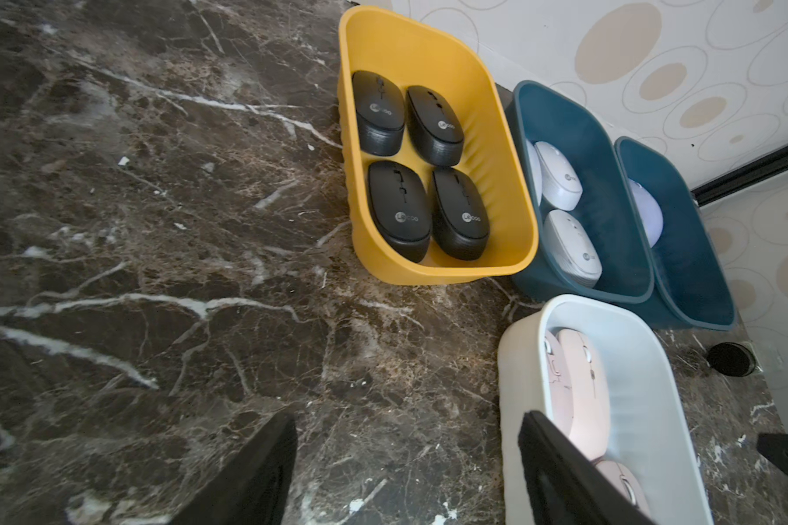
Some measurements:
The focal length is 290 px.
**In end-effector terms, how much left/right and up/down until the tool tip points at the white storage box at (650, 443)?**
The offset is 22.6 cm to the right and 17.4 cm down.

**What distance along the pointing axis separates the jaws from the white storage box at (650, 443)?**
Around 10.8 cm to go.

